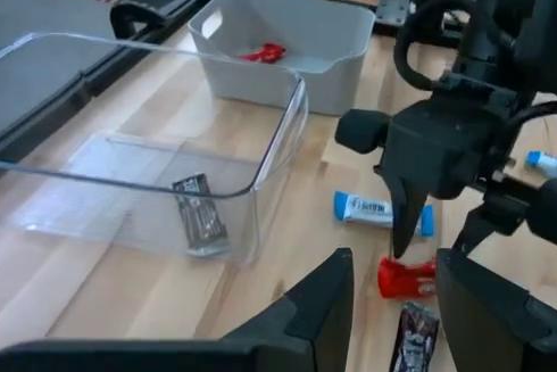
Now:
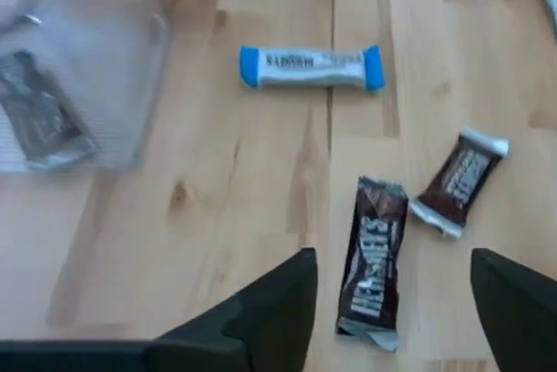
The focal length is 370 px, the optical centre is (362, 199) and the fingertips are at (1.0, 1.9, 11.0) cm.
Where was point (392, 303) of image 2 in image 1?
out of view
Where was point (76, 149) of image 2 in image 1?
[219, 246]
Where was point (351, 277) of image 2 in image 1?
out of view
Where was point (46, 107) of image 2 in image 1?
[207, 216]
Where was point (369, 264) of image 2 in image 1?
[409, 367]
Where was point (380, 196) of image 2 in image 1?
[419, 316]
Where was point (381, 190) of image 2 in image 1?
[420, 312]
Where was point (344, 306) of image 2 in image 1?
out of view
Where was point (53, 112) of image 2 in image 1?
[211, 220]
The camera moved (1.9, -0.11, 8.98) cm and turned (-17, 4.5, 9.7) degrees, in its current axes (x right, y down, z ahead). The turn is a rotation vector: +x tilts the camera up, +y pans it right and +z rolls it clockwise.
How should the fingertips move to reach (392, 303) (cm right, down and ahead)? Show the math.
Match in image 1: out of view, so can't triangulate
Estimated depth ≈ 17.6 cm
Right of the camera = (x - centre x) × depth / focal length = (392 - 362) × 17.6 / 370 = 1.4 cm
Down from the camera = (y - centre y) × depth / focal length = (303 - 199) × 17.6 / 370 = 4.9 cm
From the fingertips = (right, down, depth) - fingertips = (1.4, 4.9, 17.6) - (1.0, 1.9, 11.0) = (0.4, 3.0, 6.6) cm
Between the fingers? no
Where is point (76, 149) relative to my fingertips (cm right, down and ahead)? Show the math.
Match in image 1: (219, 246)
Lens distortion: small
Corrected for the turn = (219, 246) rotated by (17, -4.5, -9.7) degrees = (186, 162)
Shift in x = 186 - 76 = 110 px
Pixels from centre = 186 - 362 = -176 px
Depth = (focal length × move right - pixels from centre × move ahead) / shift = (370 × 1.9 - (-176) × 8.98) / 110 = (703 - (-1580.48)) / 110 = 2283.48 / 110 = 20.8 cm
Right of the camera ≈ -16.3 cm
Down from the camera ≈ -2.8 cm
From the fingertips = (right, down, depth) - fingertips = (-16.3, -2.8, 20.8) - (1.0, 1.9, 11.0) = (-17.3, -4.7, 9.8) cm
Between the fingers? no
